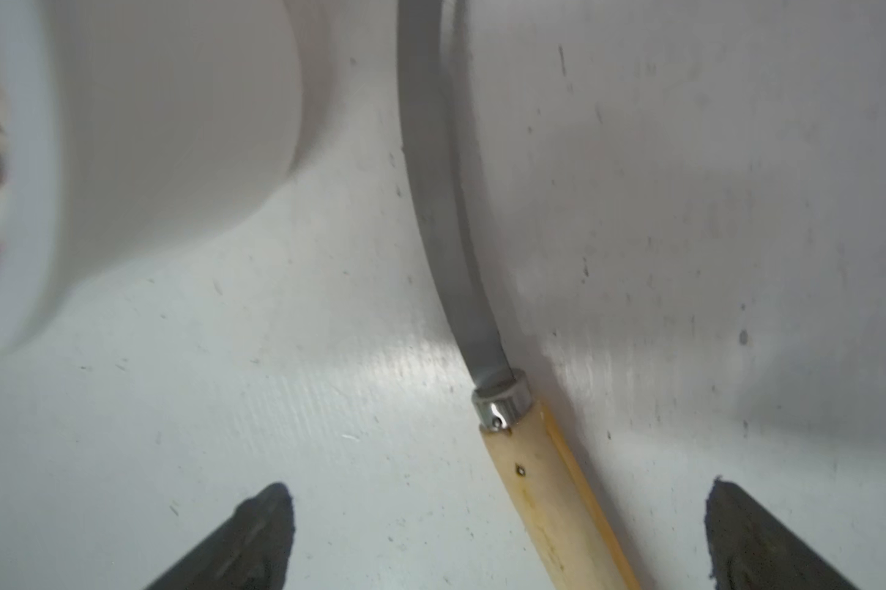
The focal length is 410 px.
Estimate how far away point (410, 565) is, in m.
0.149
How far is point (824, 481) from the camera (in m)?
0.107
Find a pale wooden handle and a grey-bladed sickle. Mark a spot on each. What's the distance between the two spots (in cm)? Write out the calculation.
Pale wooden handle: at (572, 537), depth ≈ 10.9 cm
Grey-bladed sickle: at (442, 218), depth ≈ 11.2 cm
Gap in the image plane ≈ 8.6 cm
Depth gap = 11.2 − 10.9 = 0.3 cm
Distance = √(gap in the image plane² + depth gap²) = √(8.6² + 0.3²) = 8.6 cm
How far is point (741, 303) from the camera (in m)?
0.102
